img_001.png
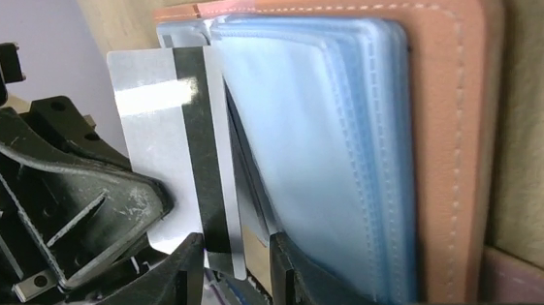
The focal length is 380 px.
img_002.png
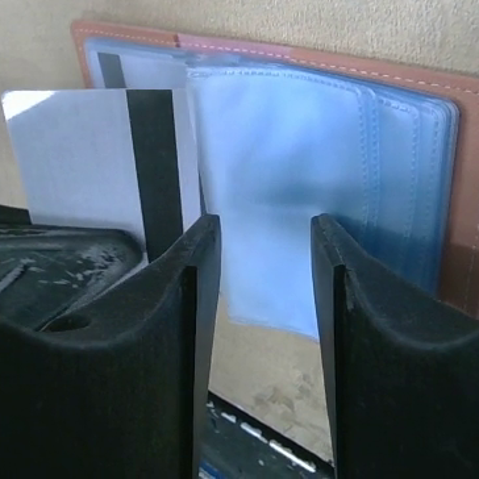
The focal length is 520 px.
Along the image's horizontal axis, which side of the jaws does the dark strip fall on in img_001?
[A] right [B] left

B

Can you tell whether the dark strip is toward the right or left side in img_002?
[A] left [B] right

A

